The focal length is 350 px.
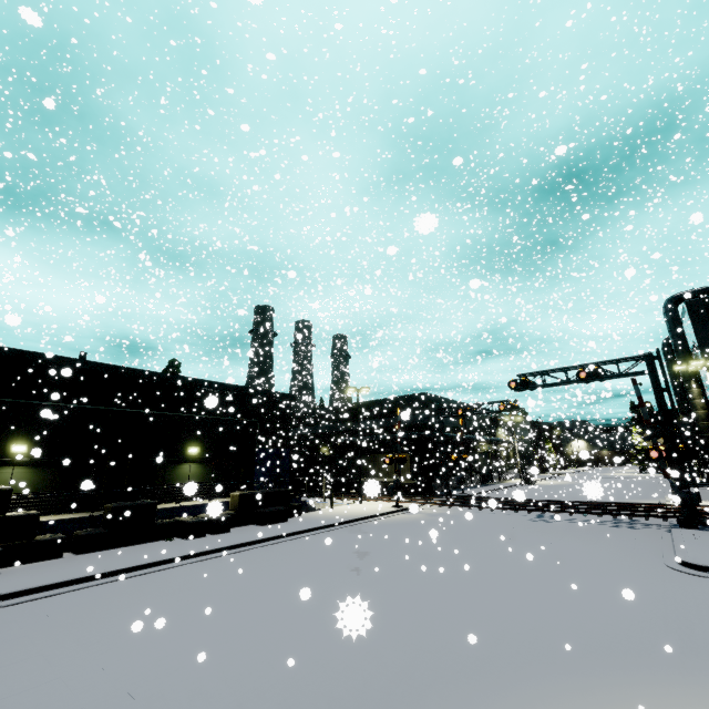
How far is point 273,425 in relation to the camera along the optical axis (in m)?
37.0

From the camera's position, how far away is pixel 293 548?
52.7 feet

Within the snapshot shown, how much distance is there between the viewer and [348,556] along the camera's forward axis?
47.7 ft

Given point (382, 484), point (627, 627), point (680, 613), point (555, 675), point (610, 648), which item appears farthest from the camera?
point (382, 484)

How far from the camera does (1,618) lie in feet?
30.4

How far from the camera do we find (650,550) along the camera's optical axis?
47.5 ft

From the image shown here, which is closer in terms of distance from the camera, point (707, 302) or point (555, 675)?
point (555, 675)

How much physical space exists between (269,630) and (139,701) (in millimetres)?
2941

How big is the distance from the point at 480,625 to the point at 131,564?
1219cm

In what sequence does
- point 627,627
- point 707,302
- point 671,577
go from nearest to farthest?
point 627,627 → point 671,577 → point 707,302

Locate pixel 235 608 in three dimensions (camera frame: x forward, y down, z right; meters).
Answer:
(9.57, 6.86, -3.22)

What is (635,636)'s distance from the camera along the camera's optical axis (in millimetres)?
7609

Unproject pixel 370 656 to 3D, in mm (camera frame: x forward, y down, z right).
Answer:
(7082, 6031, 321)

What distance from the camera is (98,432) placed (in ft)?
60.0

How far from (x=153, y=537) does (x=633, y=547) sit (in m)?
21.4

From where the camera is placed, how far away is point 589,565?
41.4ft

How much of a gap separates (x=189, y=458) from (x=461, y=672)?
19.4m

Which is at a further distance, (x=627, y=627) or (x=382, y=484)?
(x=382, y=484)

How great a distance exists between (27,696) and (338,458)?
35.8 m

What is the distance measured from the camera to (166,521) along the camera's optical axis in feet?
57.9

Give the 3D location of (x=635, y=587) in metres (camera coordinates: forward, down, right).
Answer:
(10.41, 6.85, 8.24)

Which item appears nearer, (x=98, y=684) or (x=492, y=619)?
(x=98, y=684)

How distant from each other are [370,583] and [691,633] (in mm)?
7807
